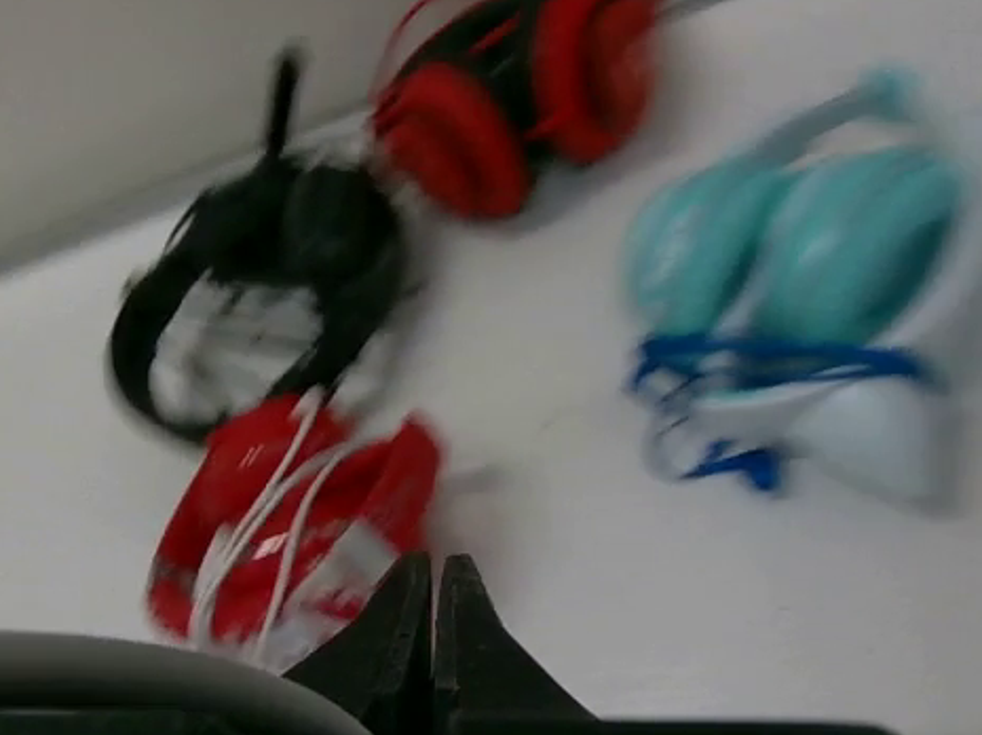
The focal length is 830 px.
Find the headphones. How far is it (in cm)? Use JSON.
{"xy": [539, 72], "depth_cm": 39.4}
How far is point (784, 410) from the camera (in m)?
0.30
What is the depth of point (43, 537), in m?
0.50
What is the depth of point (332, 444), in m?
0.35
